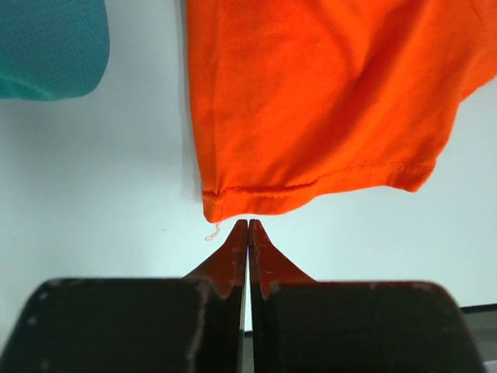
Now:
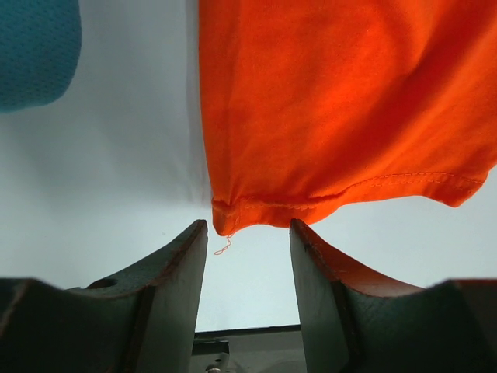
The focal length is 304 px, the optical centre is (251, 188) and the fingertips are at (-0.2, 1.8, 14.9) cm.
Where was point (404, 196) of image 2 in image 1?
[371, 186]
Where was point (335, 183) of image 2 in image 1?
[307, 173]
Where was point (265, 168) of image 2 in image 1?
[246, 162]
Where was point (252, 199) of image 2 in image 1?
[237, 190]
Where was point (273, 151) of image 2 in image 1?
[252, 147]
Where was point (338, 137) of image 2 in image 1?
[305, 133]
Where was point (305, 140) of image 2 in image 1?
[278, 136]
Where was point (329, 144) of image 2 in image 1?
[299, 139]
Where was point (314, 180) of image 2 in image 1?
[289, 171]
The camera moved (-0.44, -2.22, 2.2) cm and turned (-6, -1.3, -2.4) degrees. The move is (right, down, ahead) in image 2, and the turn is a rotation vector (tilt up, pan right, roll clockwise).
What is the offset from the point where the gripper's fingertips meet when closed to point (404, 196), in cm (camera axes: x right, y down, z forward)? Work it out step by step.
Same point in image 1: (371, 186)
Lens distortion: small
With the camera's turn undone = (371, 186) rotated by (6, 1.3, 2.4) degrees = (380, 159)
Shift in y = 159 − 196 = -37 px
Pixels from centre = 159 − 188 = -29 px
Depth = (focal length × move down − pixels from centre × move ahead) ÷ shift = (304 × (-2.22) − (-29) × 2.2) ÷ (-37) = (-674.88 − (-63.8)) ÷ (-37) = -611.08 ÷ (-37) = 16.5 cm
Right of the camera = (x − centre x) × depth ÷ focal length = (404 − 251) × 16.5 ÷ 304 = 8.3 cm
Down from the camera = (y − centre y) × depth ÷ focal length = (196 − 188) × 16.5 ÷ 304 = 0.4 cm
Offset = (right, down, depth) − fingertips = (8.3, 0.4, 16.5) − (-0.2, 1.8, 14.9) = (8.5, -1.4, 1.6) cm
Between the fingers? no
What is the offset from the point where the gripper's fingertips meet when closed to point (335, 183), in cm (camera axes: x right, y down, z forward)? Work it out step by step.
Same point in image 1: (307, 173)
Lens distortion: small
With the camera's turn undone = (307, 173) rotated by (6, 1.3, 2.4) degrees = (316, 143)
Shift in y = 143 − 183 = -40 px
Pixels from centre = 143 − 188 = -45 px
Depth = (focal length × move down − pixels from centre × move ahead) ÷ shift = (304 × (-2.22) − (-45) × 2.2) ÷ (-40) = (-674.88 − (-99)) ÷ (-40) = -575.88 ÷ (-40) = 14.4 cm
Right of the camera = (x − centre x) × depth ÷ focal length = (335 − 251) × 14.4 ÷ 304 = 4.0 cm
Down from the camera = (y − centre y) × depth ÷ focal length = (183 − 188) × 14.4 ÷ 304 = -0.2 cm
Offset = (right, down, depth) − fingertips = (4.0, -0.2, 14.4) − (-0.2, 1.8, 14.9) = (4.2, -2.0, -0.5) cm
Between the fingers? maybe
